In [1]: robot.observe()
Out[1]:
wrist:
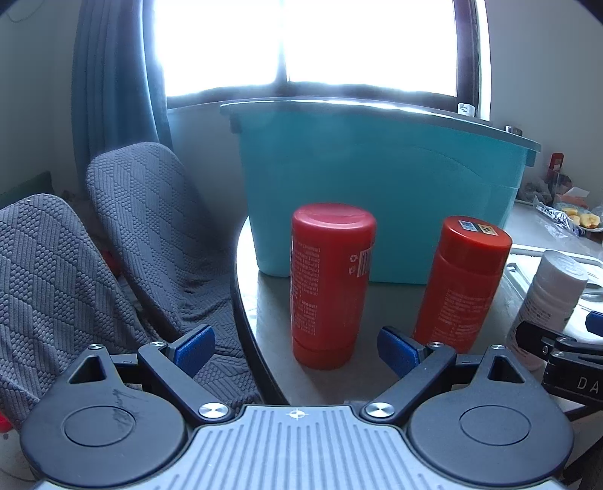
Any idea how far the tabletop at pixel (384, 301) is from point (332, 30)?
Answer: 105.2 centimetres
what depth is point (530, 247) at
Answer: 34.3 centimetres
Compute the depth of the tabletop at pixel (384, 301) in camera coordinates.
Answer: 26.8 centimetres
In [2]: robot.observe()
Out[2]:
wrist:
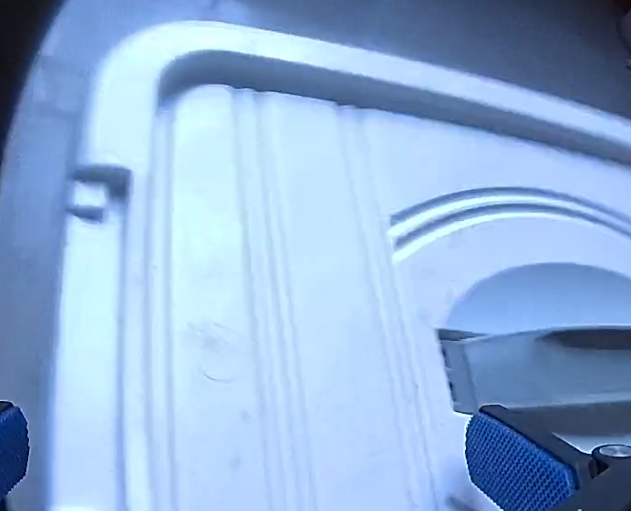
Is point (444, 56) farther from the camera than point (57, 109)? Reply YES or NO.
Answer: YES
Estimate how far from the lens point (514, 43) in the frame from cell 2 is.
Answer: 64.5 centimetres
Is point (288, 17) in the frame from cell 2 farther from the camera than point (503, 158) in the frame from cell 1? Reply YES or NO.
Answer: YES
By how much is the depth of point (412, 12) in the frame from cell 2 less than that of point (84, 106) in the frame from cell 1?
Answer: 10.3 centimetres
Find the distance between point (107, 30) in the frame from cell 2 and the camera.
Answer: 45.0 centimetres
